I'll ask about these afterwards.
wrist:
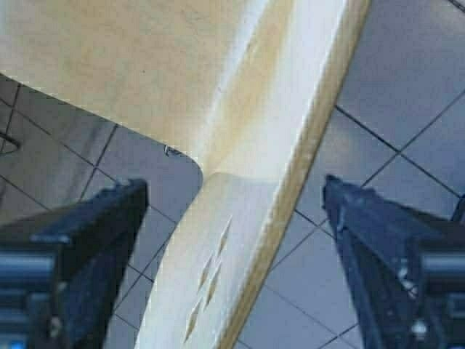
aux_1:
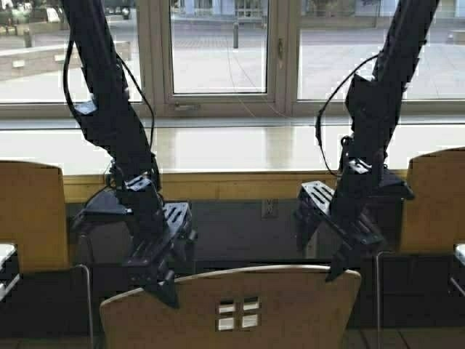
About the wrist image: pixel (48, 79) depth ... 61.9 centimeters
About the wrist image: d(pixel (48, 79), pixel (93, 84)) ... 5.9 centimeters
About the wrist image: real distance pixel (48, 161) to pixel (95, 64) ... 77.0 centimeters
